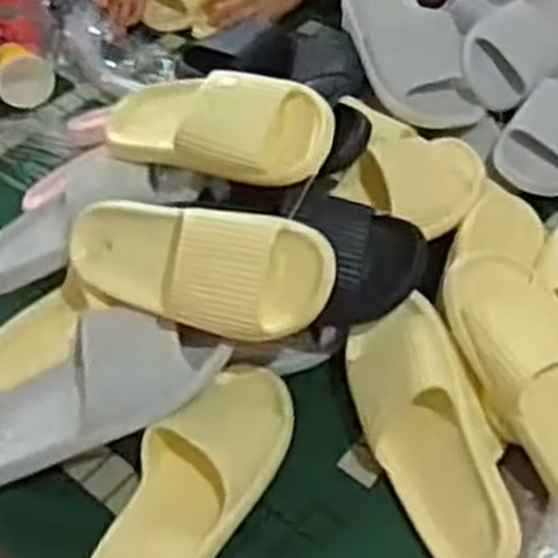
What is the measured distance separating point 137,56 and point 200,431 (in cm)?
61.4

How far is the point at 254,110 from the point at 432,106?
0.951ft

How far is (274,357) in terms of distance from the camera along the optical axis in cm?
87.8

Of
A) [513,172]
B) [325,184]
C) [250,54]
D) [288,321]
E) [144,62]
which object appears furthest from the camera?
[144,62]

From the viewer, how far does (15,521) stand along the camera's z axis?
83.6cm

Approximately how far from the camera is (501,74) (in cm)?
99.4

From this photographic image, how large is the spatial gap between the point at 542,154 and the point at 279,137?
1.069ft

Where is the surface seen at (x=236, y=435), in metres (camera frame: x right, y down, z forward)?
(-0.033, 0.129, 0.806)

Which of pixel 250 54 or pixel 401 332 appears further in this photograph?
pixel 250 54

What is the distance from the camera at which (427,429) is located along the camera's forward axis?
0.772m

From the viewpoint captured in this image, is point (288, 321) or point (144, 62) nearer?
point (288, 321)

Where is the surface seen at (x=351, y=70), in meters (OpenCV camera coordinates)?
(0.086, -0.249, 1.072)

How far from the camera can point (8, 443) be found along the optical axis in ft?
2.747

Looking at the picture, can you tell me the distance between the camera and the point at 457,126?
1.012 m

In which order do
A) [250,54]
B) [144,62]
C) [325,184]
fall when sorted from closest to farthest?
[325,184] < [250,54] < [144,62]

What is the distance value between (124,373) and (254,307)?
12.3 cm

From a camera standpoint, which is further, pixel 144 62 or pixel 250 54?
pixel 144 62

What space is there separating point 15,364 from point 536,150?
56.7 cm

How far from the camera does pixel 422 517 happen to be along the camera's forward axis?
2.520ft

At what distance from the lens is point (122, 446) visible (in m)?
0.851

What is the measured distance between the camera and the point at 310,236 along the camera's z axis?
0.751m

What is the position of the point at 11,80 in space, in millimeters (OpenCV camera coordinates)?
(-337, -255, 1192)

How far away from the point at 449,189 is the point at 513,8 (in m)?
0.299
